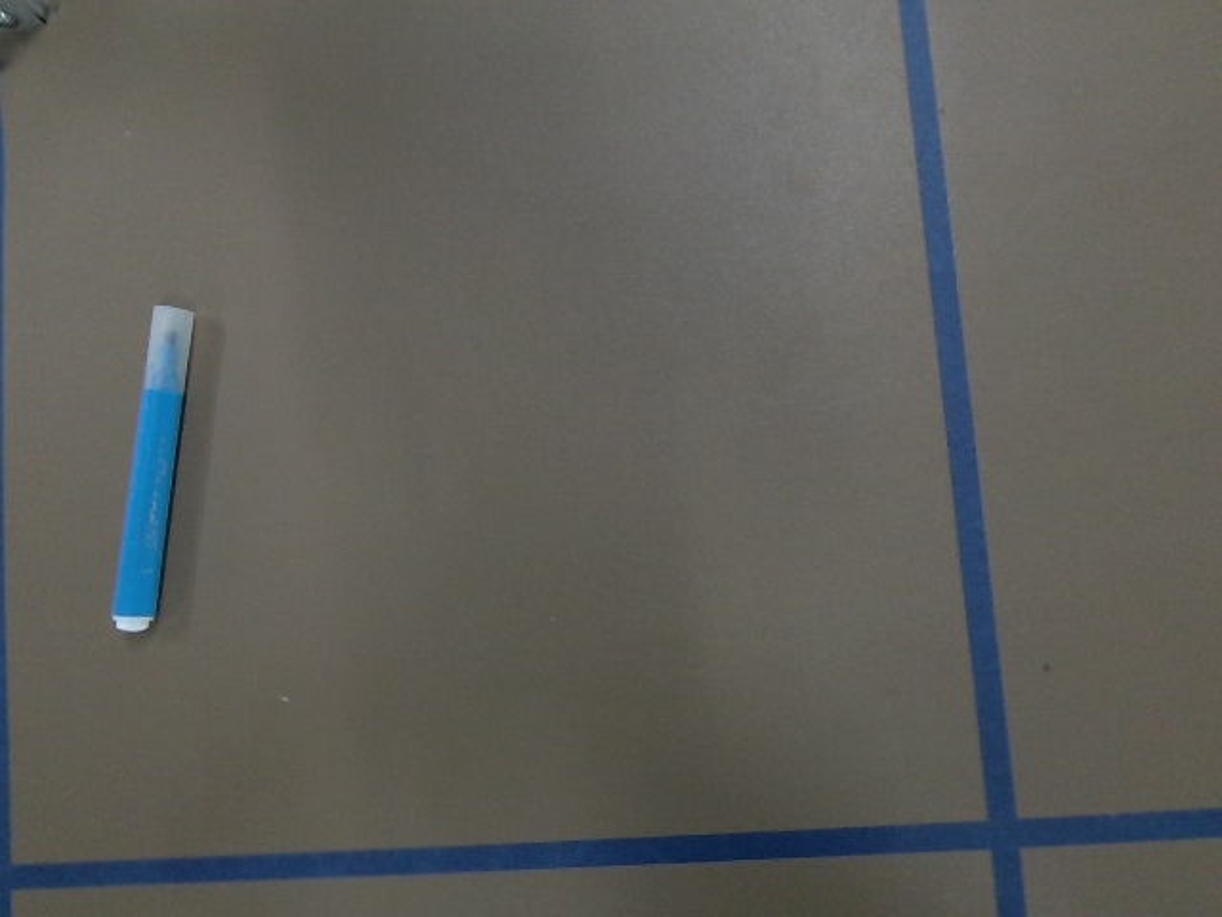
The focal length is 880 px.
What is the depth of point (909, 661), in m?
0.328
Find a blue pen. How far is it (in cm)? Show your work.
Pixel: (149, 488)
Edge pixels: (132, 632), (175, 308)
Apparent span = sqrt((175 - 132)**2 + (632 - 308)**2) = 327 px
True span ~ 13.6 cm
Distance = focal length * true span / apparent span = 880 * 13.6 / 327 = 36.6 cm
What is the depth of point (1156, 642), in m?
0.317
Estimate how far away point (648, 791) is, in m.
0.335
